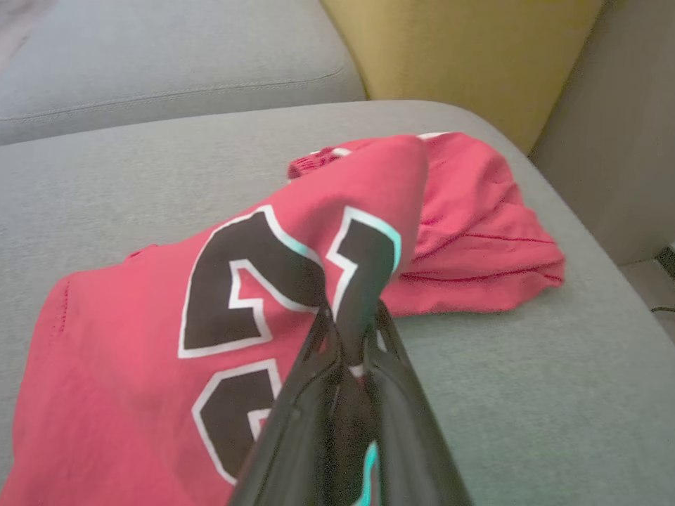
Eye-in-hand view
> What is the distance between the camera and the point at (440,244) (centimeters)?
20.5 cm
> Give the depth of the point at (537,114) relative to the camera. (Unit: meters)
0.574 m
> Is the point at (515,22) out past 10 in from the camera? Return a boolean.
true
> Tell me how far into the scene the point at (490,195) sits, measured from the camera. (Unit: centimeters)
23.4 cm
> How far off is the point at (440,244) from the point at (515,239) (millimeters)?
59 mm
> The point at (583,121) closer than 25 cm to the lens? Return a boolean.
false
